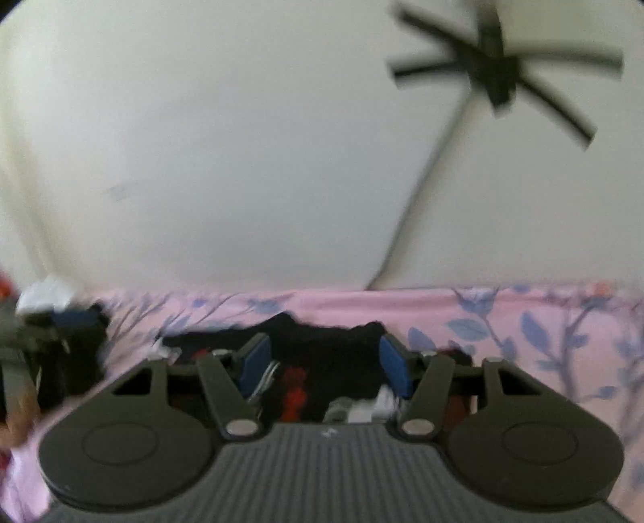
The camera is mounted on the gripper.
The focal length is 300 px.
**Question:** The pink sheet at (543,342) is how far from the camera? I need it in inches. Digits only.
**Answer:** 8.8

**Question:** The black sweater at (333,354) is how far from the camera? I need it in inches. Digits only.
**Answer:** 10.8

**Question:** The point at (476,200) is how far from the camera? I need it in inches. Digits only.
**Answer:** 9.3

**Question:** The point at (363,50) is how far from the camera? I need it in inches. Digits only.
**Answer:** 7.6

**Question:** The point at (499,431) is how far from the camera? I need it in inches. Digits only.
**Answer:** 2.0

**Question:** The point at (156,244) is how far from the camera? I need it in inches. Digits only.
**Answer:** 15.8

